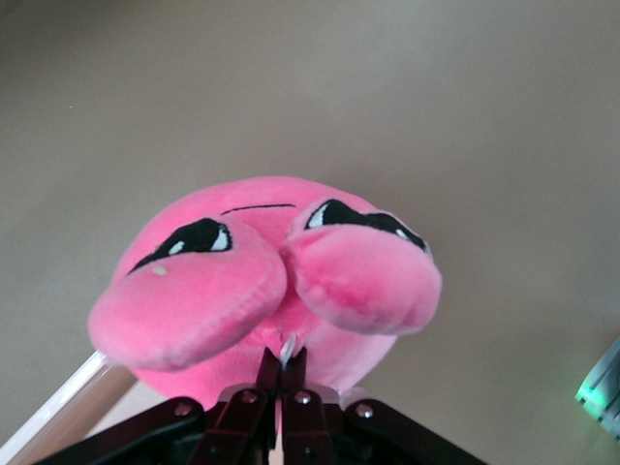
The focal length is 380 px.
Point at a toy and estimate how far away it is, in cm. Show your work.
Position in the image: (283, 265)
Endpoints: (93, 308), (436, 268)
Span in pixels = sqrt((436 - 93)**2 + (308 - 268)**2) = 345 px
Actual span ~ 12.8 cm
Distance = focal length * actual span / span in pixels = 380 * 12.8 / 345 = 14.1 cm
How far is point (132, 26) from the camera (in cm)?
47.4
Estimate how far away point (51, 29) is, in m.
0.460
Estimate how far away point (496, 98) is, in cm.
53.8
